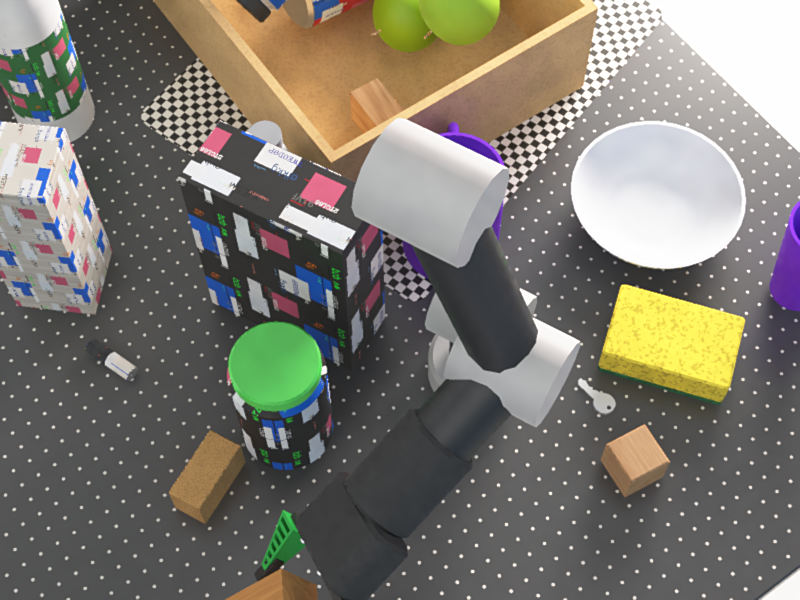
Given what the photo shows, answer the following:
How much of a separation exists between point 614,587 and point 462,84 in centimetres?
46.0

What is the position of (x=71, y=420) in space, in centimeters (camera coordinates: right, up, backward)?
(-29.1, -10.7, -117.6)

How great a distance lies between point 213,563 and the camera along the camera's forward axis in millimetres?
1115

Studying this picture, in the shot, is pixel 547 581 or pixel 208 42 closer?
pixel 547 581

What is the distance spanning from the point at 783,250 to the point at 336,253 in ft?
1.36

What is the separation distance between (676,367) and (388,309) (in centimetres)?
26.6

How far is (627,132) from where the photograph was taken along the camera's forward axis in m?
1.28

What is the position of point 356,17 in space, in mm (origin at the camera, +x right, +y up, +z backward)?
(-45, 295, -1384)

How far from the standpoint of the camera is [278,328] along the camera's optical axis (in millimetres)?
1062

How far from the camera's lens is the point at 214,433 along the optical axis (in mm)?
1127

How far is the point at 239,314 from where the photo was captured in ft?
4.00

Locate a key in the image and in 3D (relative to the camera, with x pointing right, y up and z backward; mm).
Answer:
(598, 398), at (176, -88, -1180)

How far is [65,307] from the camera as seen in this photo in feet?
4.00

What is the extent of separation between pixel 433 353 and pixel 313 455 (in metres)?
0.14

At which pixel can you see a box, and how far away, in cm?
(207, 476), 110.9 cm

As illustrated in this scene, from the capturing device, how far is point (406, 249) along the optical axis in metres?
1.24

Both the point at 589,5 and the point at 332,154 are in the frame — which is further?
the point at 589,5

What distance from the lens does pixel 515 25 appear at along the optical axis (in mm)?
1378

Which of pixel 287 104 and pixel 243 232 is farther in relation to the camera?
pixel 287 104
